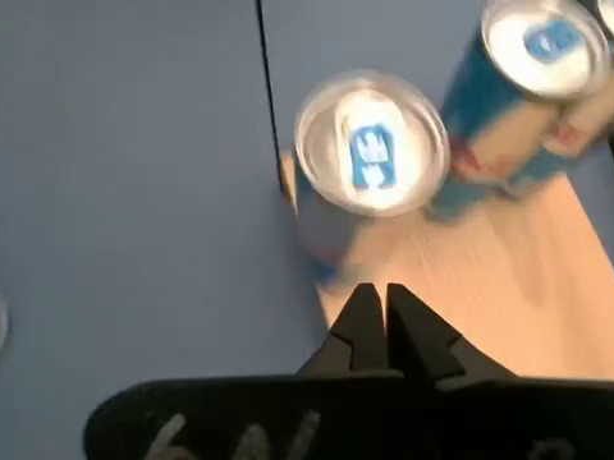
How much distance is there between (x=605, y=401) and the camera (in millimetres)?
35

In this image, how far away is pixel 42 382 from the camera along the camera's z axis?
0.279 m

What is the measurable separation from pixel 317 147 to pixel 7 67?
1.155ft

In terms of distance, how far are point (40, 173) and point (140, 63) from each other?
0.121 metres

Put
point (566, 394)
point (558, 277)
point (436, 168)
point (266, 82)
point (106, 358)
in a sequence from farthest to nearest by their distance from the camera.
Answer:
point (266, 82), point (106, 358), point (558, 277), point (436, 168), point (566, 394)

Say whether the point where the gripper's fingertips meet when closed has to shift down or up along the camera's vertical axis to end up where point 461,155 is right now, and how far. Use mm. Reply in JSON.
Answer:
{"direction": "up", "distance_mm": 56}

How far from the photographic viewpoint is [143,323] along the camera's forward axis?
29.2 cm

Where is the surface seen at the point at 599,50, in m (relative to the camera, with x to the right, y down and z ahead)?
(0.115, -0.071, 0.152)

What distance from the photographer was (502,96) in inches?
6.17

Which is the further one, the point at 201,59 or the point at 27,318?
the point at 201,59

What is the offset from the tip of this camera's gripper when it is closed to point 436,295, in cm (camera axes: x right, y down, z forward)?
(6.0, 2.2, 14.6)

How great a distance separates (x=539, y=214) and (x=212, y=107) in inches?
10.50

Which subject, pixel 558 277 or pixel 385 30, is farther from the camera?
pixel 385 30

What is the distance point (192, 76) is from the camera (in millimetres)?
365

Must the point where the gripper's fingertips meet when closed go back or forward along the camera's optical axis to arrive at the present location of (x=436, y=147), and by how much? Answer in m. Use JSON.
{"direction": "forward", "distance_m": 0.032}

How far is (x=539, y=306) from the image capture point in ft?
0.821

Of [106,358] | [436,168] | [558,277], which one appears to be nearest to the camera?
[436,168]

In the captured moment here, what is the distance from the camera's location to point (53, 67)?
0.364m

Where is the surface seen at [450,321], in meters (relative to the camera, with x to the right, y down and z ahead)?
(0.089, 0.056, 0.247)

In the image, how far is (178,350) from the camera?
0.935 ft

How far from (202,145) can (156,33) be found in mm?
122

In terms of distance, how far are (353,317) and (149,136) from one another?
0.308m

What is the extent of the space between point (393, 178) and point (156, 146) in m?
0.258

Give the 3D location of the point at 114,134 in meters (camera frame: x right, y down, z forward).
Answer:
(-0.151, -0.075, 0.344)

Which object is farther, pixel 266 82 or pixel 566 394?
pixel 266 82

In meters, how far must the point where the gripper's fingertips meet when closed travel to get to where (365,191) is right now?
0.040

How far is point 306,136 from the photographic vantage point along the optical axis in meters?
0.138
